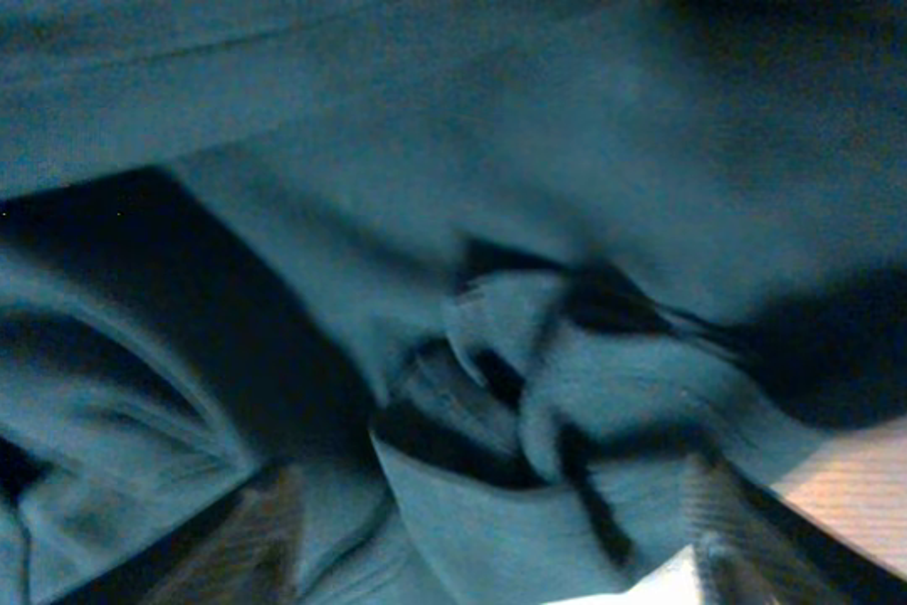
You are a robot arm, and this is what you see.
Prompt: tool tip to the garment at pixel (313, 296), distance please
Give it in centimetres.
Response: 10.3 cm.

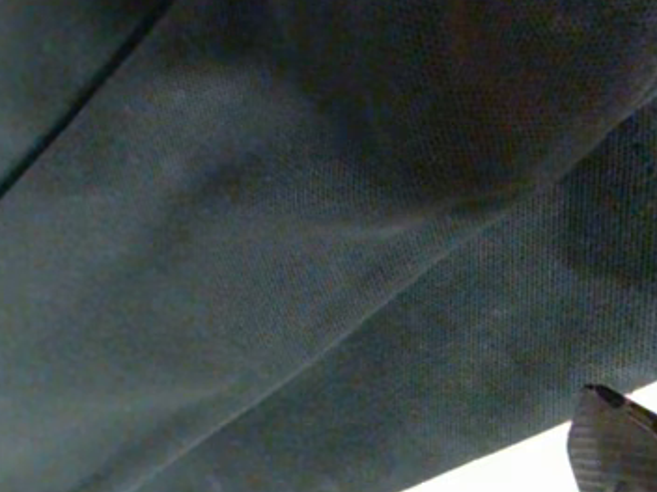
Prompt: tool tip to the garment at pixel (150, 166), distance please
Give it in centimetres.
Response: 7.5 cm.

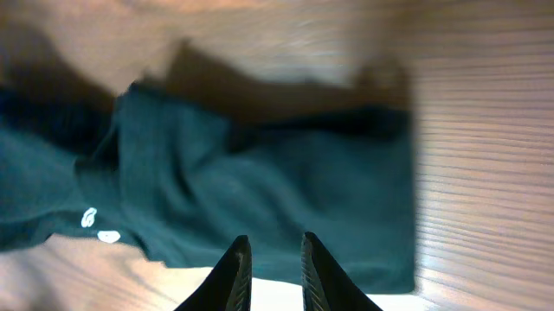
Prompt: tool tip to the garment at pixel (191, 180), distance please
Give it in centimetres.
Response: 10.0 cm.

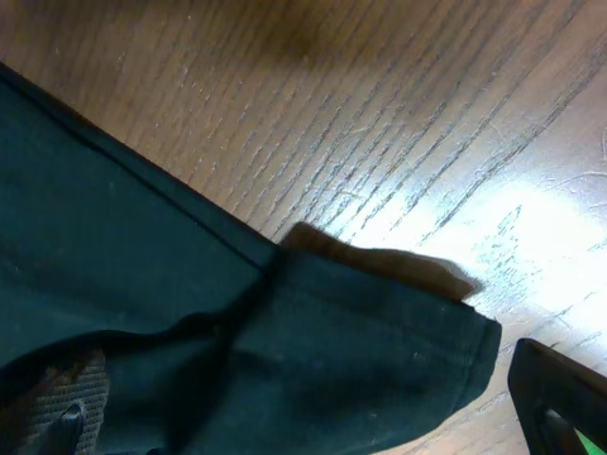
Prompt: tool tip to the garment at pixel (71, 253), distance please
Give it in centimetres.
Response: 12.3 cm.

